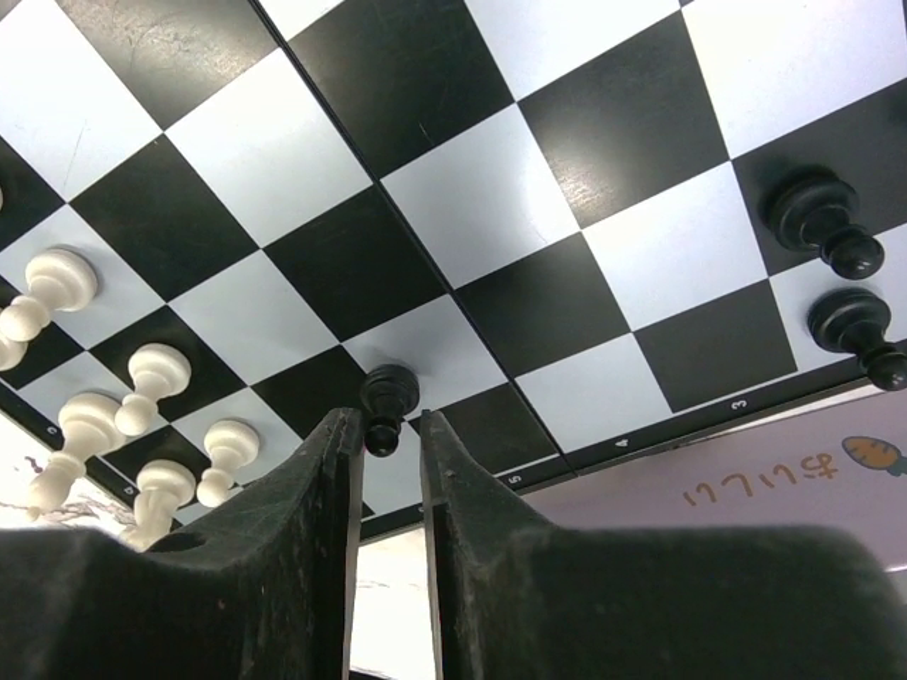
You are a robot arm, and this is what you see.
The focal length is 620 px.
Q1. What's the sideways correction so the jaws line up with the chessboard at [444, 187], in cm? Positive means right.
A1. 1.2

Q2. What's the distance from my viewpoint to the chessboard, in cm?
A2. 13.0

